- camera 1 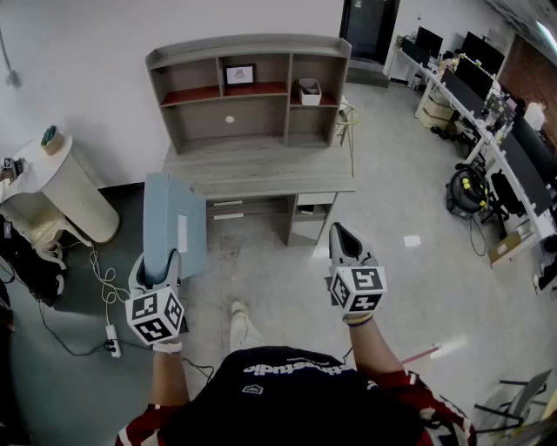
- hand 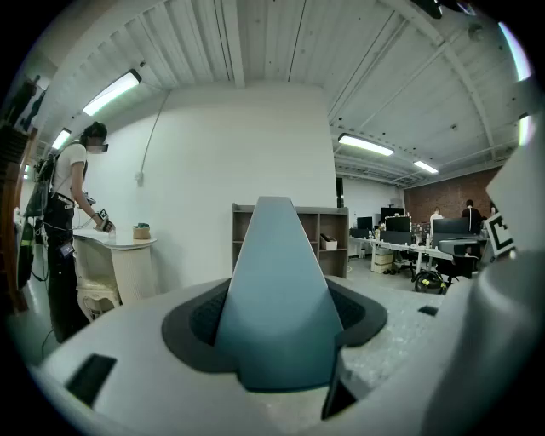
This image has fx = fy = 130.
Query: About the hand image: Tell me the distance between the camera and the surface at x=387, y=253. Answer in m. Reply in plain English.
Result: Relative to the camera, the surface at x=387, y=253 sits at a depth of 2.31 m.
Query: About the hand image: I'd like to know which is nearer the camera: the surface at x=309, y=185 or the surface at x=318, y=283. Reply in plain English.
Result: Comparing the surface at x=309, y=185 and the surface at x=318, y=283, the smaller distance from the camera belongs to the surface at x=318, y=283.
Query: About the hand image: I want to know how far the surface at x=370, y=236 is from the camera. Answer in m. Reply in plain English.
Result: The z-distance from the camera to the surface at x=370, y=236 is 2.71 m.
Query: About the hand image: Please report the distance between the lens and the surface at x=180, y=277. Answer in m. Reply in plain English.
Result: The distance from the camera to the surface at x=180, y=277 is 0.91 m.
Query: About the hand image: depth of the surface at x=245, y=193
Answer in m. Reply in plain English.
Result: The distance between the lens and the surface at x=245, y=193 is 1.00 m.
